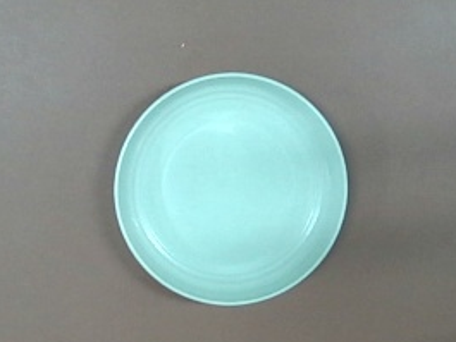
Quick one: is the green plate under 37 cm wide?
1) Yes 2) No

1) Yes

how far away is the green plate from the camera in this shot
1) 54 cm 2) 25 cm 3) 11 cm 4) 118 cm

1) 54 cm

